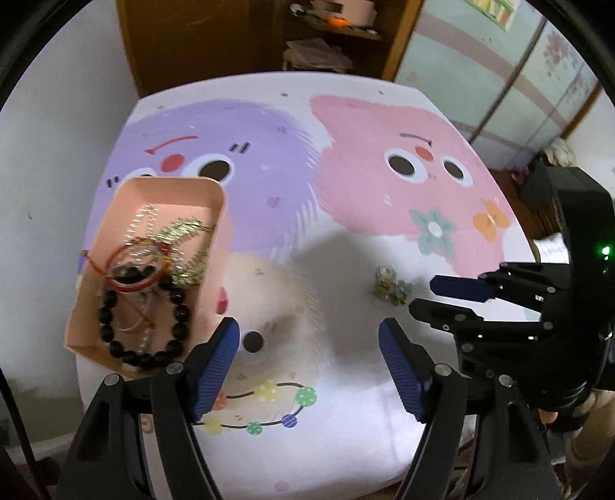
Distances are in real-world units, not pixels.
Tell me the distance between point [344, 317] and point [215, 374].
The distance is about 14 cm.
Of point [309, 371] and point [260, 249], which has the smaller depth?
Point [309, 371] sits closer.
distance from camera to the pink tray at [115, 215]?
Somewhere near 17 cm.
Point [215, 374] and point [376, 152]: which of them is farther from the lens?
Point [376, 152].
